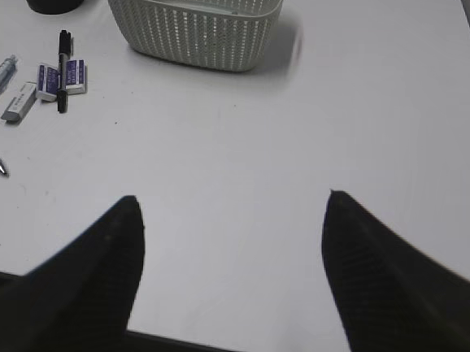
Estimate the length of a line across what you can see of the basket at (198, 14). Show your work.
Real span ≈ 18.7 cm
Opposite edges: (114, 16), (277, 16)
Span in the image = 277 - 114 = 163 px
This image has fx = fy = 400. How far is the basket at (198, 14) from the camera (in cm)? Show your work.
Depth = focal length · real span / span in the image = 400 · 18.7 / 163 = 45.9 cm
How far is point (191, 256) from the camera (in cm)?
34.3
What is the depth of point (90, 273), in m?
0.079
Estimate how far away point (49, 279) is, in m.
0.075
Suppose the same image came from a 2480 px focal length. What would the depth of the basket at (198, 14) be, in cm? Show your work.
Depth = focal length · real span / span in the image = 2480 · 18.7 / 163 = 284.5 cm
